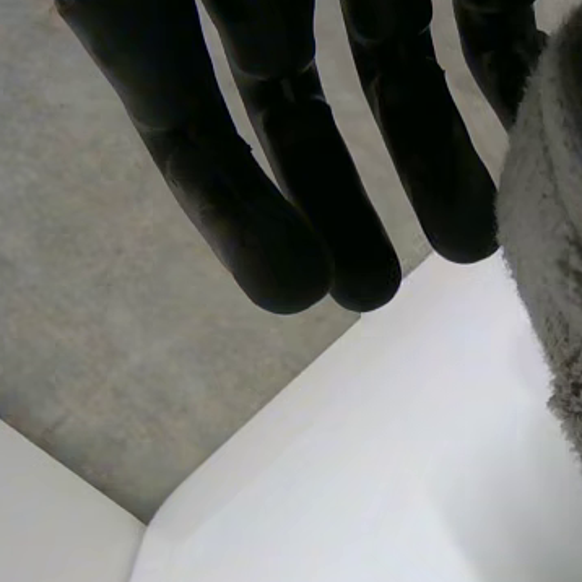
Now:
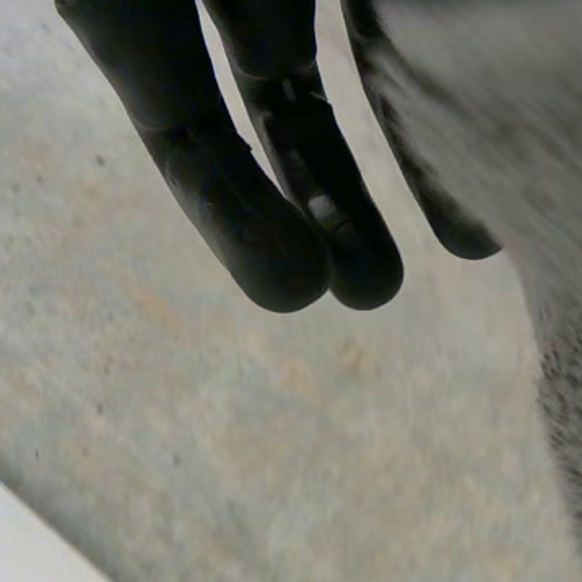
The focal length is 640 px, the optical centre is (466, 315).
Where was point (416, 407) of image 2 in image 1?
hidden
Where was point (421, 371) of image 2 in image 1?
hidden
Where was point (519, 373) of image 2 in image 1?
hidden
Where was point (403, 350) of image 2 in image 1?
hidden
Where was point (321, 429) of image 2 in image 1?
[9, 89]
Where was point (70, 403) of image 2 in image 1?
out of view
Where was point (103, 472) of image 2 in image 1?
out of view
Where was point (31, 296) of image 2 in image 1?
out of view
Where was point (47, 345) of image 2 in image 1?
out of view
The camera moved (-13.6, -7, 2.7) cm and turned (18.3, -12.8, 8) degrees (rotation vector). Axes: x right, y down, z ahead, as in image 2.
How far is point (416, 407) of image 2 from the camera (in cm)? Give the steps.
Same point in image 1: hidden, so can't triangulate
Depth ≈ 66.4 cm
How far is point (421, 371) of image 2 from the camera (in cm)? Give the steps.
Same point in image 1: hidden, so can't triangulate
Depth ≈ 66.8 cm
